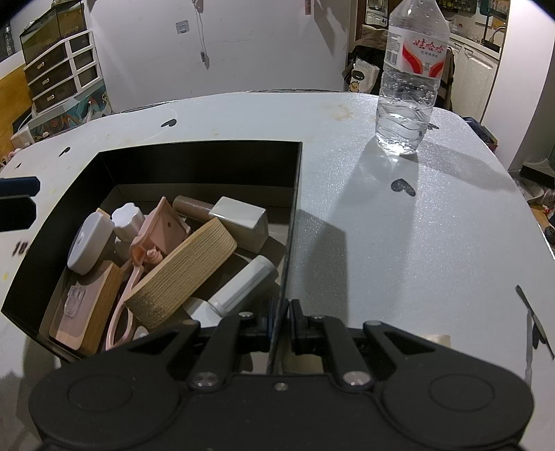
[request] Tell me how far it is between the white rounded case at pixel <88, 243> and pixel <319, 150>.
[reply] 0.252 m
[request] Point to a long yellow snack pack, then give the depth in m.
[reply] no long yellow snack pack visible
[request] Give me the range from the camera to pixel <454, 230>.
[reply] 0.207 m
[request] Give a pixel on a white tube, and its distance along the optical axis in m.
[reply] <242, 288>, 0.152 m
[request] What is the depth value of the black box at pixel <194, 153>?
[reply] 0.191 m
